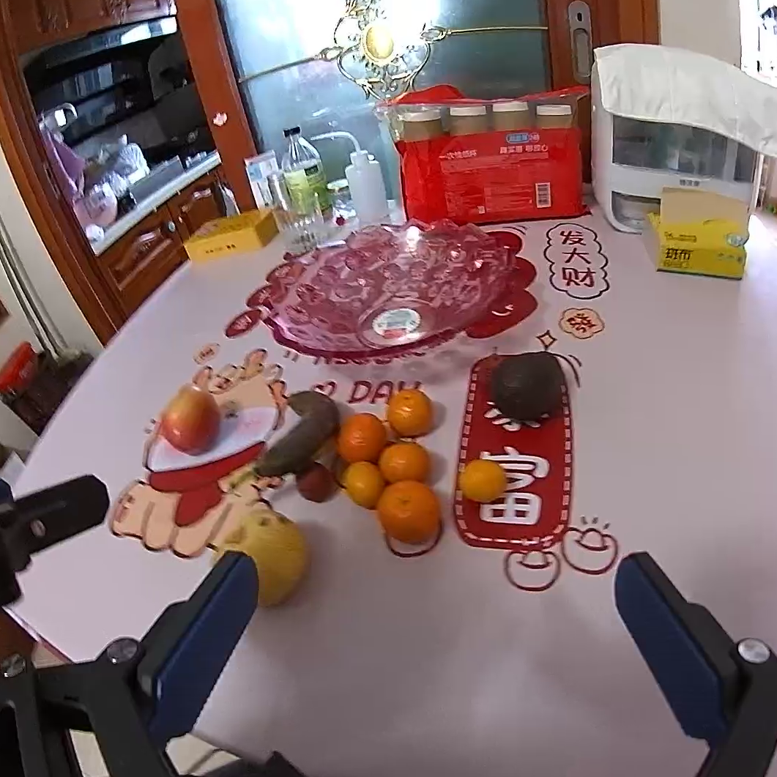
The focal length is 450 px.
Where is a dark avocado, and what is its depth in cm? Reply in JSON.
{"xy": [526, 384], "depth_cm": 35.4}
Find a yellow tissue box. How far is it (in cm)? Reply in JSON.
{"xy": [242, 232], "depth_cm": 71.9}
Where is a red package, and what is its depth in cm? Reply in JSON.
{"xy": [526, 172], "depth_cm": 59.3}
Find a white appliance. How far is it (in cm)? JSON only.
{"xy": [677, 116], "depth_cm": 41.6}
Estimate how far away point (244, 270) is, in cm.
69.1
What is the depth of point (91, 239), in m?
1.083
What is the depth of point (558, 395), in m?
0.369
